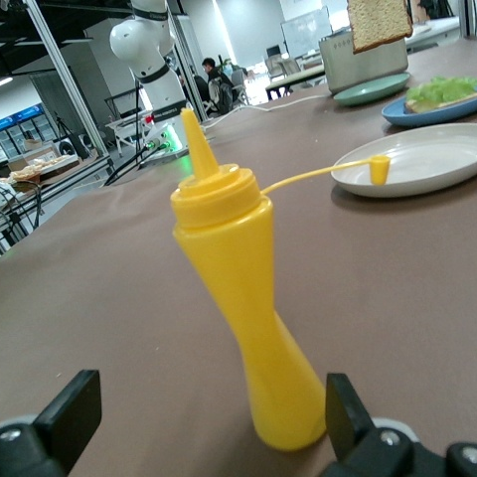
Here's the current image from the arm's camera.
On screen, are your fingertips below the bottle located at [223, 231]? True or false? True
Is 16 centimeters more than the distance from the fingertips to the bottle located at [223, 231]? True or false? True
